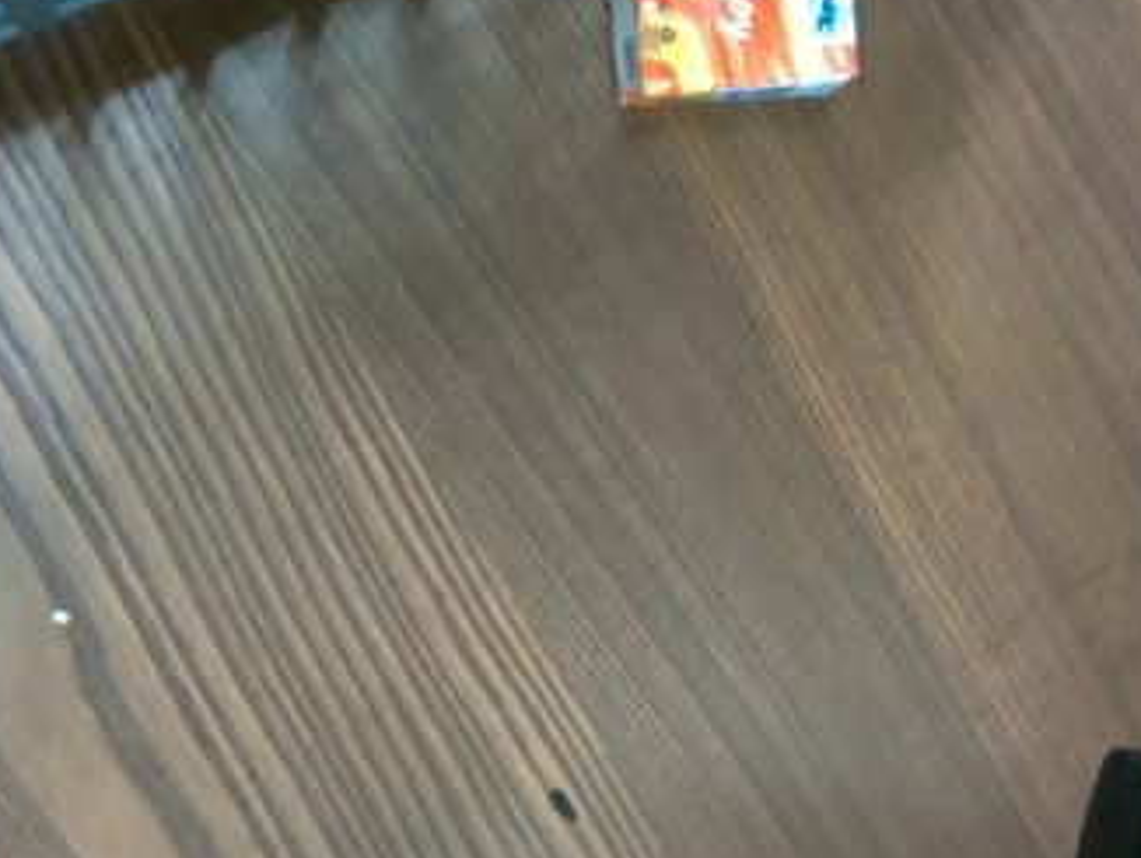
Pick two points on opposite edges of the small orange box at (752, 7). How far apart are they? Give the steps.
Actual size ≈ 7.5 cm
Edge pixels: (612, 13), (850, 3)
Size in pixels = √((850 - 612)² + (13 - 3)²) = 238 px
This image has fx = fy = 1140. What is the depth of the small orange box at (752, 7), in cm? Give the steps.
Distance = focal length · actual size / size in pixels = 1140 · 7.5 / 238 = 35.9 cm
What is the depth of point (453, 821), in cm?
35.9
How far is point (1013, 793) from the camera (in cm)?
40.4
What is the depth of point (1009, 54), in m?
0.399
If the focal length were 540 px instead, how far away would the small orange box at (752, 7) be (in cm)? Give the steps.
Distance = focal length · actual size / size in pixels = 540 · 7.5 / 238 = 17.0 cm
